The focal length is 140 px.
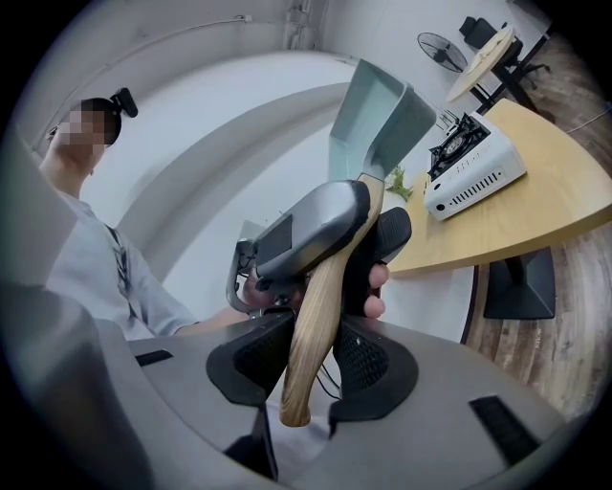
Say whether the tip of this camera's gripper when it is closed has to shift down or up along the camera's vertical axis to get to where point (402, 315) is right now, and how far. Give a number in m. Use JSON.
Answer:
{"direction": "down", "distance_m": 0.154}

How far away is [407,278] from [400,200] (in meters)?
0.400

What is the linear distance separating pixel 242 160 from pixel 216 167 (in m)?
0.106

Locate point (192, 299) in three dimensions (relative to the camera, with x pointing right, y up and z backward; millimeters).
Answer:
(-363, -170, -352)

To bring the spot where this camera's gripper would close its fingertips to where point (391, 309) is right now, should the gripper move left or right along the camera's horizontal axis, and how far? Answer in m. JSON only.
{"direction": "right", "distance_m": 0.250}

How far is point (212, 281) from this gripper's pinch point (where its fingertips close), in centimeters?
40.4

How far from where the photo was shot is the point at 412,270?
0.349m

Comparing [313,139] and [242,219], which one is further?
[313,139]

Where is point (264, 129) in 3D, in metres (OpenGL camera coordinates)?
(-0.212, 0.510, -0.533)

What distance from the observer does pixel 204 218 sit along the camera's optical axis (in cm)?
42.1

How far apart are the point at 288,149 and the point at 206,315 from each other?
0.694 metres

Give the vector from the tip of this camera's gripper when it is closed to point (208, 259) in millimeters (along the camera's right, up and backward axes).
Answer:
(-312, 2, -287)

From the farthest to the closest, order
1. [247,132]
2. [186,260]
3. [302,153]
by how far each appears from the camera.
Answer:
[302,153], [247,132], [186,260]

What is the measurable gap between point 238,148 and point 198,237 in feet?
1.273

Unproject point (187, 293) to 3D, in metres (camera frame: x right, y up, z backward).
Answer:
(-0.382, -0.154, -0.353)

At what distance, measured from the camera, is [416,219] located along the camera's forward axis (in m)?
0.442

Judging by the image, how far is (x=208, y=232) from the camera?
1.358 feet

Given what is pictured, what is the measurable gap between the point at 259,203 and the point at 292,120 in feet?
1.798

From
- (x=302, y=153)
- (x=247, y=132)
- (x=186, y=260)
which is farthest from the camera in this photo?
(x=302, y=153)

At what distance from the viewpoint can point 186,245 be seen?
38.8 centimetres

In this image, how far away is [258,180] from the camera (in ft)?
1.625

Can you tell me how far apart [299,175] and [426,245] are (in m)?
0.492

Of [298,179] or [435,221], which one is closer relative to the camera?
[435,221]

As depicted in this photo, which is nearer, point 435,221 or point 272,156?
point 435,221

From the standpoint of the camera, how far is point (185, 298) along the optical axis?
347mm

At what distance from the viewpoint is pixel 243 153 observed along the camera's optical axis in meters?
0.517

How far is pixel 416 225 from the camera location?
16.71 inches
